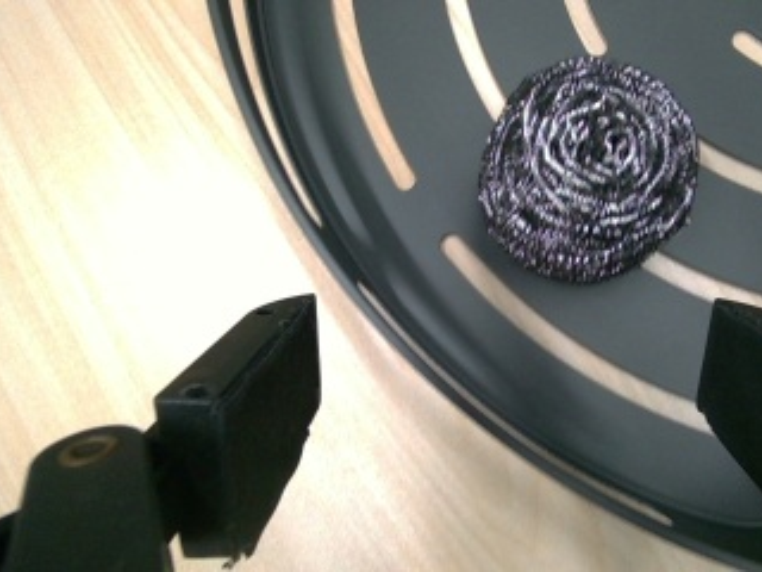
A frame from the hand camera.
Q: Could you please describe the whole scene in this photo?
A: A dark, round-edged tray with curved slots rests on a light wood-grain surface, and a coiled metallic scrubber sits on it. Two black gripper jaws reach in from the left and right edges of the view. Bright light reflects off the surface on the left.
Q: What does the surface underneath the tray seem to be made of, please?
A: It seems to be light-coloured wood or a wood-look laminate.
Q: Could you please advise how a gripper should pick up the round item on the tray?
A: Close the jaws gently around its sides and lift it straight up, as it may squash or snag.
Q: Width of the steel wool scrubber at (594, 168) please. Give it in cm. A rough figure will do. Leave out the unit.
A: 6
Q: Depth-wise, which is further back, the dark quarter-round slotted tray at (408, 108) or the steel wool scrubber at (594, 168)?
A: dark quarter-round slotted tray
